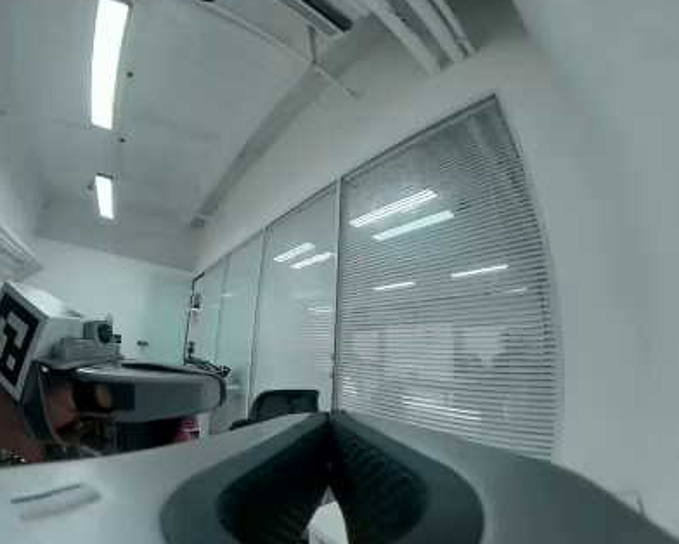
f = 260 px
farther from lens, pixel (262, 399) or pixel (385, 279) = pixel (385, 279)
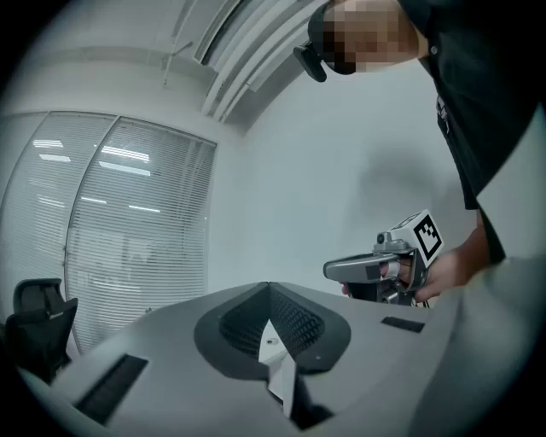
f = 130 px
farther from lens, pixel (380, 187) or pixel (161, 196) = pixel (161, 196)
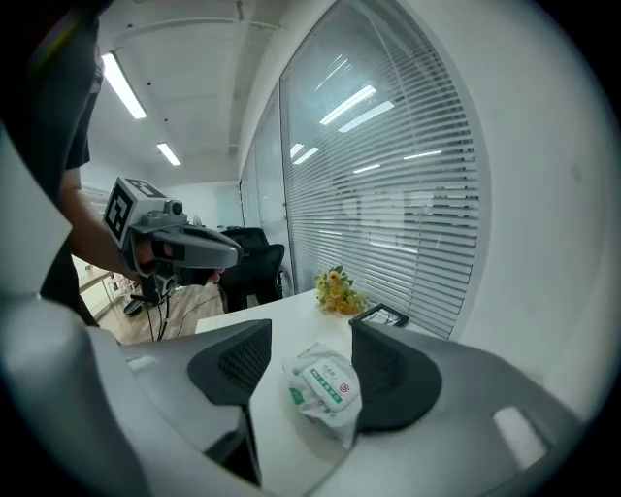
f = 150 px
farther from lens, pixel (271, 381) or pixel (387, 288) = pixel (387, 288)
